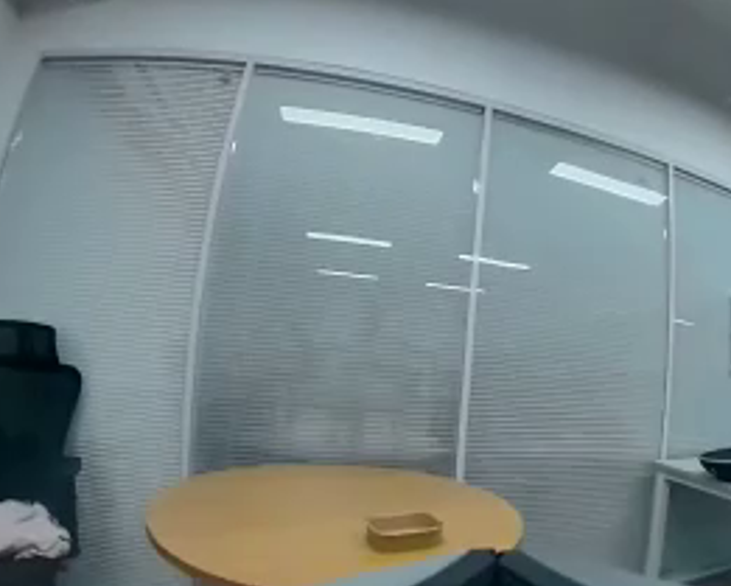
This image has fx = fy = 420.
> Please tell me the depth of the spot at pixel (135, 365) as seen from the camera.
Looks like 1.70 meters.
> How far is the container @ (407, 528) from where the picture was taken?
Looks like 0.91 meters.
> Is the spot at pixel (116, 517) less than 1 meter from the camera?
no
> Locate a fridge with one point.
There isn't a fridge in this view.
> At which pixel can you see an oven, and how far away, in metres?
I can't find the oven in this picture.
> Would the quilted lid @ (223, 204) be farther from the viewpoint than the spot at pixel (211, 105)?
No quilted lid in view, so I can't say.
